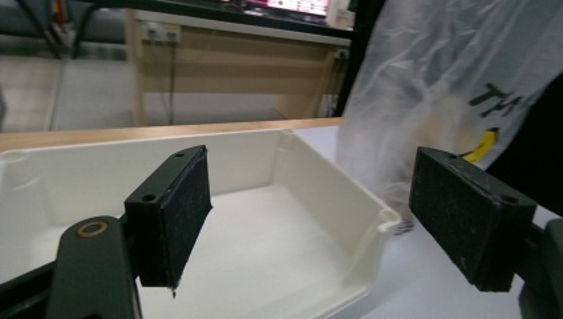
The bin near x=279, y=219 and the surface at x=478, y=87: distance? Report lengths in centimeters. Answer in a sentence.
Between the bin near x=279, y=219 and the surface at x=478, y=87, the distance is 24.2 centimetres.
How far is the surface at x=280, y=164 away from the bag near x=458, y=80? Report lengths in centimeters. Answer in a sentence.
The segment joining the surface at x=280, y=164 and the bag near x=458, y=80 has a length of 22.6 centimetres.
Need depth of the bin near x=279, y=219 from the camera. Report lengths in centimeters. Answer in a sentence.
The bin near x=279, y=219 has a depth from the camera of 34.8 centimetres.
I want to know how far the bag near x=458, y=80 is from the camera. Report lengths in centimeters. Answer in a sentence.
The distance from the camera to the bag near x=458, y=80 is 24.9 centimetres.
